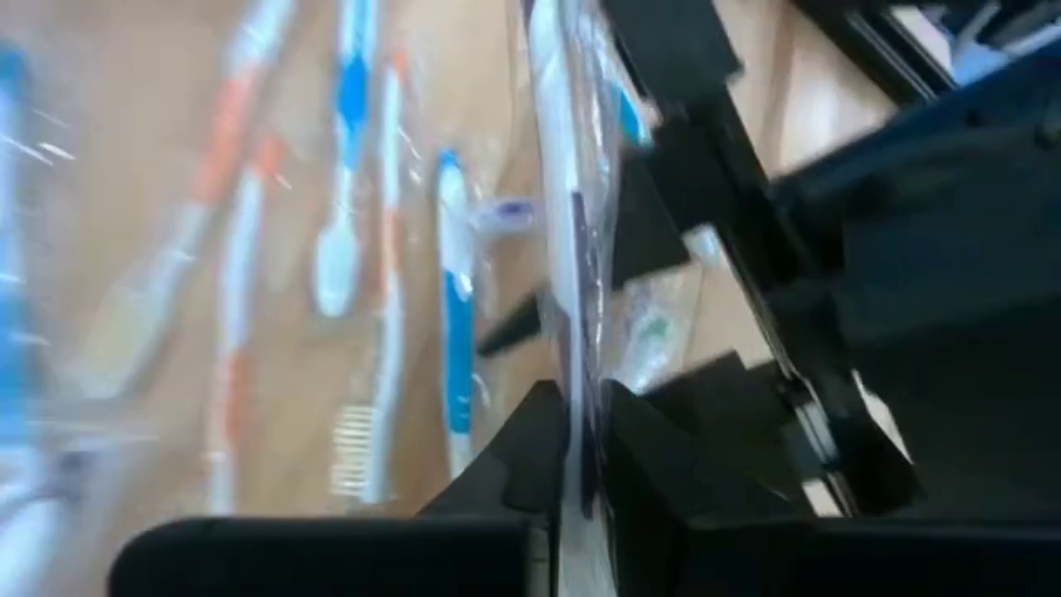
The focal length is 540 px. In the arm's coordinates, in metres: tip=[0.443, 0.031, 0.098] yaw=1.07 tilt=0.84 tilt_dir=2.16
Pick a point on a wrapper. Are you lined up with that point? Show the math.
Wrapper: pixel (576, 390)
Where the gripper would land, going straight down: (434, 448)
Error right in the image ≈ -0.008 m (measured in the arm's xy plane; from this camera angle, the point appears right of the landing spot)
Error up in the image ≈ -0.001 m
Image right, in the arm's axes = (cos(yaw), sin(yaw)) = (cos(1.07), sin(1.07)) = (0.480, 0.877)
Image up, in the arm's axes = (-sin(yaw), cos(yaw)) = (-0.877, 0.480)
Move = error right * image right + error up * image up = -0.008 * (0.480, 0.877) + (-0.001) * (-0.877, 0.480) = (-0.003, -0.007) m
New position = tip + move = (0.443, 0.031) + (-0.003, -0.007) = (0.440, 0.024) m
Distance to move = sqrt((-0.003)^2 + (-0.007)^2) = 0.008 m
Lined up (within 0.02 m)? 0.008 < 0.02, so yes
